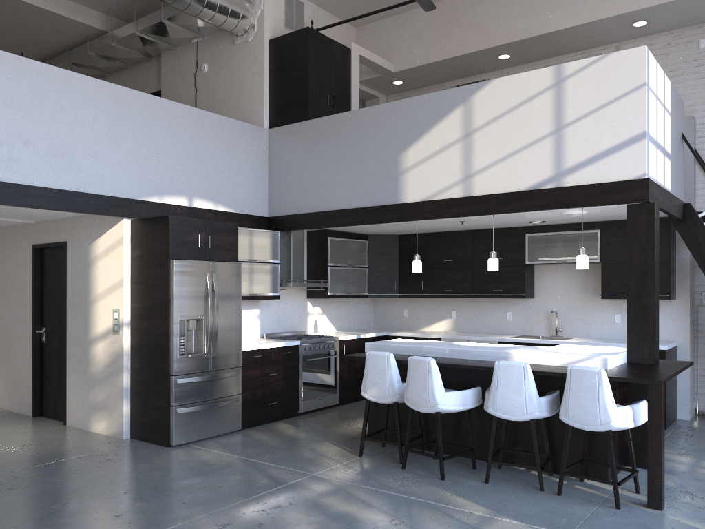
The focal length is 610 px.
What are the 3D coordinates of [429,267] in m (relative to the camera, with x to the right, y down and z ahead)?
(1.08, -0.09, 8.53)

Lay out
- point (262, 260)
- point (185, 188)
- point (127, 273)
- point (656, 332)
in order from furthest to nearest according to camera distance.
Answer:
point (262, 260) > point (185, 188) > point (127, 273) > point (656, 332)

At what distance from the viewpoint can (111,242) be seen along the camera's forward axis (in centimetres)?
618

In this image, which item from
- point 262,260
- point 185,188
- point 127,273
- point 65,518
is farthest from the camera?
point 262,260

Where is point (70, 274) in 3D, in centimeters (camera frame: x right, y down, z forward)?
(-307, 1, 666)

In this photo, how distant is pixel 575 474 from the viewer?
169 inches

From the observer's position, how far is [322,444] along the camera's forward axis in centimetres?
581

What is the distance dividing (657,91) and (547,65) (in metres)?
3.11

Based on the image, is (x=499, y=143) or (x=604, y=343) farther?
(x=604, y=343)

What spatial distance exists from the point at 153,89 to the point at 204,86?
1.34 meters

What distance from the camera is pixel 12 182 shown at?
17.0ft

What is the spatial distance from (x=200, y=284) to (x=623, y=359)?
3866 millimetres

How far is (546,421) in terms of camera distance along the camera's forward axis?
4.92m

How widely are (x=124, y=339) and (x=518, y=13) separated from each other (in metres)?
6.10

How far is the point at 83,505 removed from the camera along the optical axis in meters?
4.17

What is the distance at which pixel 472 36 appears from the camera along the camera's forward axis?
8.10 metres

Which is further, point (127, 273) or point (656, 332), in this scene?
point (127, 273)

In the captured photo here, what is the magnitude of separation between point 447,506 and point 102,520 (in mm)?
2249

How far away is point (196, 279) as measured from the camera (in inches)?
232

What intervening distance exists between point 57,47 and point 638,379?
931 cm

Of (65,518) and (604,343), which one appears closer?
(65,518)

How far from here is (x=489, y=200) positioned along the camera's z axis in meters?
5.85

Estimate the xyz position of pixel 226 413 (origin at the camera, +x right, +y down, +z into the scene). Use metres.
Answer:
(-1.27, 1.41, 6.19)
